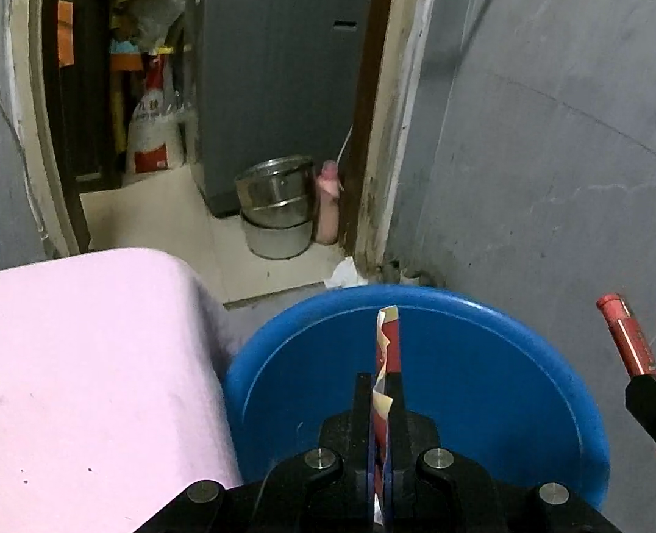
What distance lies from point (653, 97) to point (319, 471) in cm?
57.1

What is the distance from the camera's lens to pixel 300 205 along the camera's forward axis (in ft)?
3.10

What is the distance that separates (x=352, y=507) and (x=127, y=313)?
164 mm

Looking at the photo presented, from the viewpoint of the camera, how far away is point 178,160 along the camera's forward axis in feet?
4.81

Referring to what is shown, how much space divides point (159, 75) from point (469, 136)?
1229 mm

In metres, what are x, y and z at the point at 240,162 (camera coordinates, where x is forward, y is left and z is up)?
(1.056, 0.262, 0.306)

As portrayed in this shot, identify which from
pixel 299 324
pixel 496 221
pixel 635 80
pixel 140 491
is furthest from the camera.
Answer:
pixel 496 221

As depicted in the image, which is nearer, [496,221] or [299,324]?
[299,324]

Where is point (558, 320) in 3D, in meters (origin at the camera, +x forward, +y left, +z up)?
(0.563, -0.403, -0.092)

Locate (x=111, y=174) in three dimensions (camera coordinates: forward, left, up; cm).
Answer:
(129.4, 87.9, 37.4)

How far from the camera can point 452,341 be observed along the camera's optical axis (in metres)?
0.32

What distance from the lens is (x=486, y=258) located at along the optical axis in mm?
720

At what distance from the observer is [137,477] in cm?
11.3

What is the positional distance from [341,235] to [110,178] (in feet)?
3.27

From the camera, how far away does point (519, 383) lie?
277mm

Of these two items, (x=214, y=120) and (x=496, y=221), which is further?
(x=214, y=120)

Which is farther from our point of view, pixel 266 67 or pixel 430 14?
pixel 266 67

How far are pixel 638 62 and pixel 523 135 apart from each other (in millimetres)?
263

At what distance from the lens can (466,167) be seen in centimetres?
72.8

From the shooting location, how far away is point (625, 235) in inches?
16.39

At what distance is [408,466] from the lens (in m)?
0.07

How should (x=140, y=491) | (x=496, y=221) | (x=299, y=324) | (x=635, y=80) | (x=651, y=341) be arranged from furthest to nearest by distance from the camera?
(x=496, y=221)
(x=651, y=341)
(x=635, y=80)
(x=299, y=324)
(x=140, y=491)

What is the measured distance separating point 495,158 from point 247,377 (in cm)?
61.9
